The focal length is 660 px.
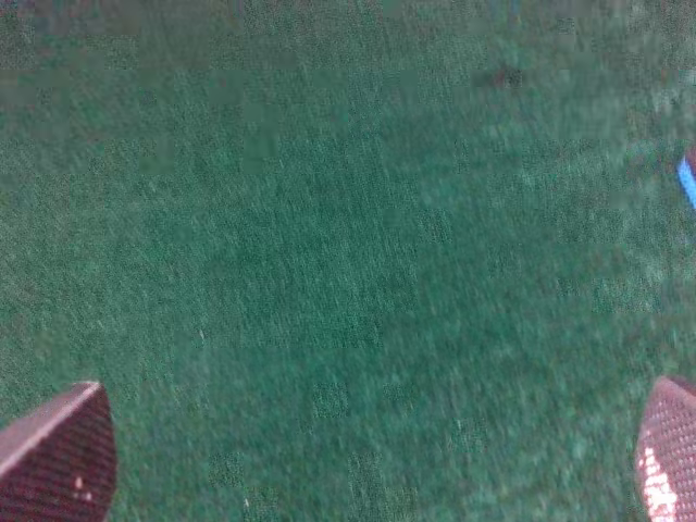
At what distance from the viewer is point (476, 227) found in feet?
1.403

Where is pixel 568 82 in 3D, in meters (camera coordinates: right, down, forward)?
(0.161, -0.128, 0.486)

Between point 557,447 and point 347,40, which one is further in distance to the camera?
point 347,40

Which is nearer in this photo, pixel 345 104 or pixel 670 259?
pixel 670 259

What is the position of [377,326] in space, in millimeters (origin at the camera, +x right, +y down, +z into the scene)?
(18, 42, 396)

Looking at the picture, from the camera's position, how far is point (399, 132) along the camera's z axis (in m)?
0.470

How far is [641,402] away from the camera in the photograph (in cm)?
36.7

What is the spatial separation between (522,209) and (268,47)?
0.236m

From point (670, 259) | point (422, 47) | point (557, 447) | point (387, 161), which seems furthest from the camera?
point (422, 47)

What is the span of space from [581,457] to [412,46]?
0.319 meters

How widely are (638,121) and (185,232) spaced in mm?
320

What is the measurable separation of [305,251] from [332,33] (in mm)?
199

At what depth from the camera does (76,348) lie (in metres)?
0.397

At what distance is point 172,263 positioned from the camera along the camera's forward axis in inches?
16.72

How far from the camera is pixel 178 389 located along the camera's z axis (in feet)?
1.253

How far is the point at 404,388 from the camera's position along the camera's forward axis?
37.6 centimetres

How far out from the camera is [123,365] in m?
0.391

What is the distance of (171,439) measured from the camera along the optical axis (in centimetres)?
36.8

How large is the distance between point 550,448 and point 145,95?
0.371 m

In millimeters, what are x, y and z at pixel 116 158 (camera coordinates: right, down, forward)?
(-162, -70, 470)

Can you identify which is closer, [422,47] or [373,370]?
[373,370]

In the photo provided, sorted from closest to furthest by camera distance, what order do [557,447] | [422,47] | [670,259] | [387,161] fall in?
1. [557,447]
2. [670,259]
3. [387,161]
4. [422,47]

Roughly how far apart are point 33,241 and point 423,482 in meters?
0.290
